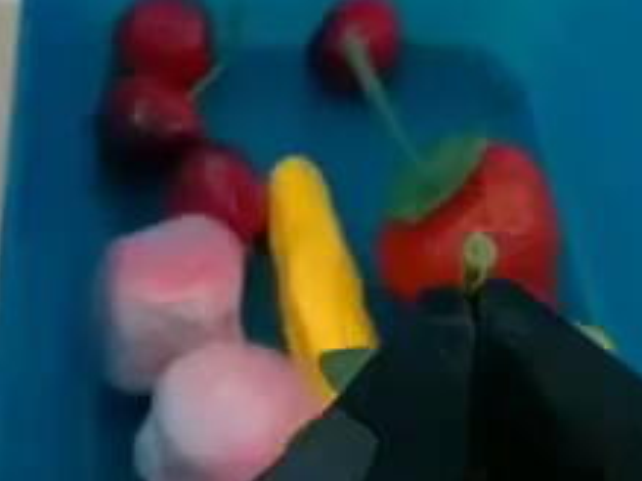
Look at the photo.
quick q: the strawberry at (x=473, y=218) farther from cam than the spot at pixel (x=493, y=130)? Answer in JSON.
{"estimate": false}
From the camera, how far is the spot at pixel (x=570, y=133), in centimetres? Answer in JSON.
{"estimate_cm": 22.9}
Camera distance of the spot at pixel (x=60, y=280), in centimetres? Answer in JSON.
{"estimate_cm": 17.9}
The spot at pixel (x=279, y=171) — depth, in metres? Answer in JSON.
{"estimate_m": 0.211}
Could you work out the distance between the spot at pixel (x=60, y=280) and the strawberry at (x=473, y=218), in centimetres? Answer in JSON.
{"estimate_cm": 7.8}
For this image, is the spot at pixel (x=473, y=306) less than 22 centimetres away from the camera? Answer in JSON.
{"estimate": true}
